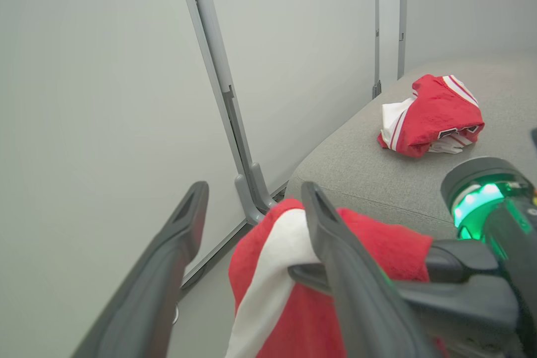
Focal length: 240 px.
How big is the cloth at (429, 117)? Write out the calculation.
Actual size ≈ 14.2 cm
Edges: (425, 75), (433, 152)
Apparent size = √((433 − 425)² + (152 − 75)²) = 77 px
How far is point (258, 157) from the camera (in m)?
0.82
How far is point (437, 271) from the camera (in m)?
0.10
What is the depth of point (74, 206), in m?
0.45
